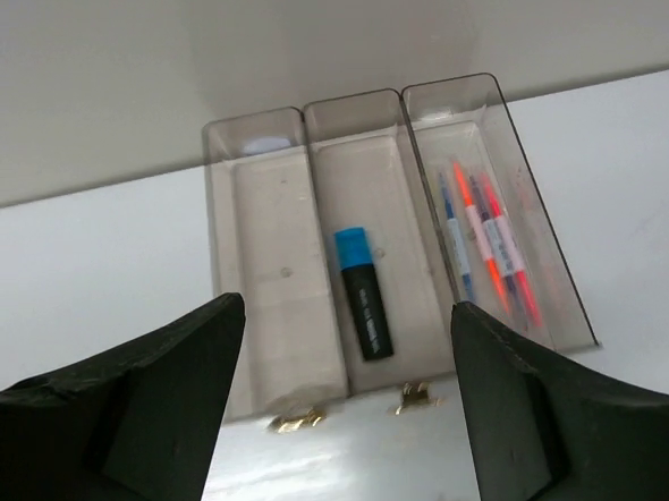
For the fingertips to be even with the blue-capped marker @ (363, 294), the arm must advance 109 mm.
